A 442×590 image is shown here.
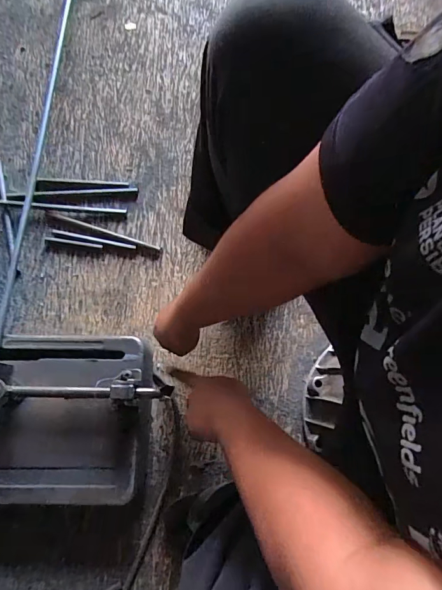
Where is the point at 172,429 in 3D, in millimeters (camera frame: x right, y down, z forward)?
(-84, 233, 653)

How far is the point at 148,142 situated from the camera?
81.1cm

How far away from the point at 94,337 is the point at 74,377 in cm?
7.0

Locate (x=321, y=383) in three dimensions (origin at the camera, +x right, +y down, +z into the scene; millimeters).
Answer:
(171, 150, 644)

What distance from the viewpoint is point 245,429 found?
1.213 feet

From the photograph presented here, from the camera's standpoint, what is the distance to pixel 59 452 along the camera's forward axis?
1.893ft

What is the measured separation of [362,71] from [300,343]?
47.3cm

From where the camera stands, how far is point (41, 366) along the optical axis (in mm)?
604

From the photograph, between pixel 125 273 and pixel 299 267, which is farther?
pixel 125 273

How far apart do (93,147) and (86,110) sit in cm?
9.5

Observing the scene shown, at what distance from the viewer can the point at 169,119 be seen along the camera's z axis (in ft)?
2.714

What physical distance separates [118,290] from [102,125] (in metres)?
0.378

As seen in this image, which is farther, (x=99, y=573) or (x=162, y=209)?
(x=162, y=209)

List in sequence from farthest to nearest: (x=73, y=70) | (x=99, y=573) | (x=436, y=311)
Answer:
(x=73, y=70)
(x=99, y=573)
(x=436, y=311)

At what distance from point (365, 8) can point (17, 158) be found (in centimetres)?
91.3

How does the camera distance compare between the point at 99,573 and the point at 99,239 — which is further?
the point at 99,239

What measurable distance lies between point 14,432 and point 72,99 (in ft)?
2.272

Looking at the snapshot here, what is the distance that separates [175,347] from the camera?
534 mm

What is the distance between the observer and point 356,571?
0.215 m

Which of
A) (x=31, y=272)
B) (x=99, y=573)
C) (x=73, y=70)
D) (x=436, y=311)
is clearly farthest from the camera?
(x=73, y=70)

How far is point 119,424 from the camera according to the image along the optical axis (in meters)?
0.587

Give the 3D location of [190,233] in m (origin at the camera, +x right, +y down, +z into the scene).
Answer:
(-0.048, -0.097, 0.595)

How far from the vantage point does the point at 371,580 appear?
203mm
